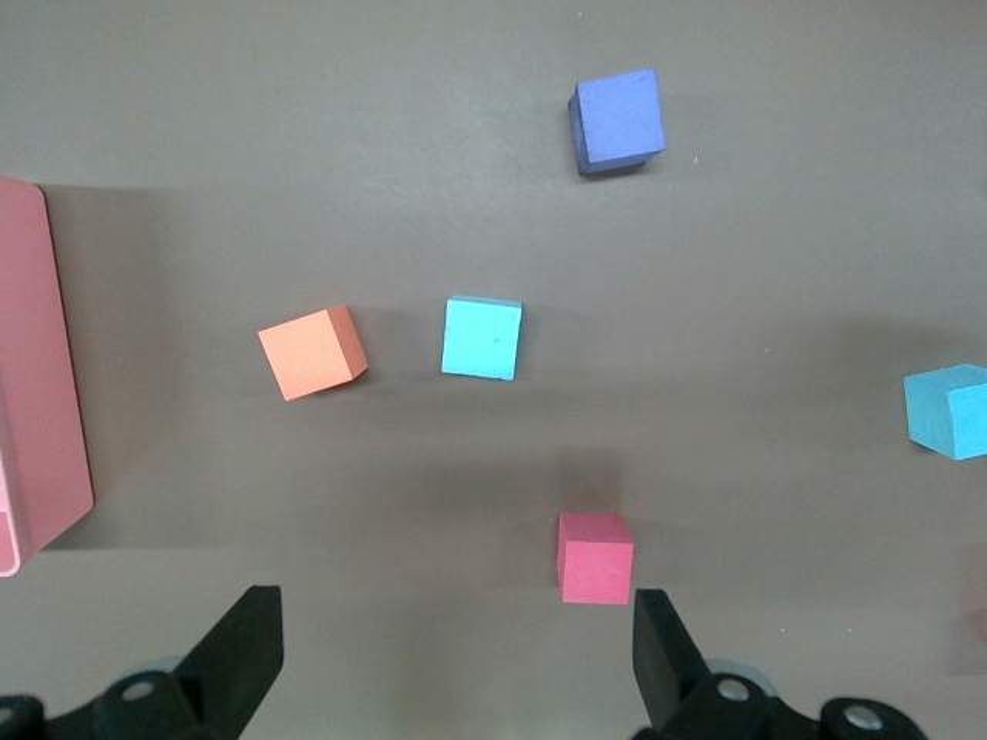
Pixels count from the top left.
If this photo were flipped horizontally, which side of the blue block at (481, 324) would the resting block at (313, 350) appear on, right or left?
Right
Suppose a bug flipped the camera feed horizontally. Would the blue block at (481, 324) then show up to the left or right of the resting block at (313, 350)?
Left
